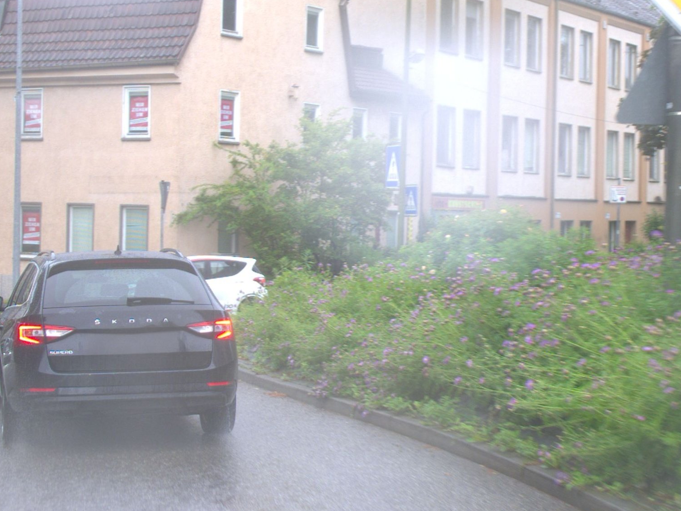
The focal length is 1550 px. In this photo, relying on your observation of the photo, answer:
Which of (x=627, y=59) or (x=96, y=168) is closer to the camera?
(x=96, y=168)

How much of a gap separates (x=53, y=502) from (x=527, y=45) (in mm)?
48254

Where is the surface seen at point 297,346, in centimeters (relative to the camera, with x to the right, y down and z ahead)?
(-48, 99, 1701)

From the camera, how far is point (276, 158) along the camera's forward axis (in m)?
41.6

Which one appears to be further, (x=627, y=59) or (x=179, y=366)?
(x=627, y=59)

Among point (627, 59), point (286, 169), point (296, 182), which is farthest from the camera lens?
point (627, 59)

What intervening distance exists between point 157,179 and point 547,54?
22.6 meters

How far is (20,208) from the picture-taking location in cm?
4186

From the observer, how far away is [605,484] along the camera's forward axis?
27.8ft

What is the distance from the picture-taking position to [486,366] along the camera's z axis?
368 inches

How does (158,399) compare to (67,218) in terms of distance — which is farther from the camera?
(67,218)

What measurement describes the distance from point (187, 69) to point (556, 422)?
30483 mm

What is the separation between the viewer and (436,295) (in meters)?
13.7

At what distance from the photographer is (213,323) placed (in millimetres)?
10830

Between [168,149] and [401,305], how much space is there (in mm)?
25428

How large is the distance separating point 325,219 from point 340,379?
982 inches

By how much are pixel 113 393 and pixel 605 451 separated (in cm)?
372

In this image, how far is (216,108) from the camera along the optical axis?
3942 centimetres

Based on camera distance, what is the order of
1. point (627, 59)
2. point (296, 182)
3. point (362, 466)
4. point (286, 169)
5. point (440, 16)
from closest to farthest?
1. point (362, 466)
2. point (286, 169)
3. point (296, 182)
4. point (440, 16)
5. point (627, 59)

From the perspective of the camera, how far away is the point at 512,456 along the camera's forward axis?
991cm

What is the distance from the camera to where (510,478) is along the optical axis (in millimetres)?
9590

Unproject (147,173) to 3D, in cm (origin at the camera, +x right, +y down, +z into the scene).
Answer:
(-493, -206, 3945)

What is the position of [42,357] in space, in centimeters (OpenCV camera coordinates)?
(-205, 69, 1066)
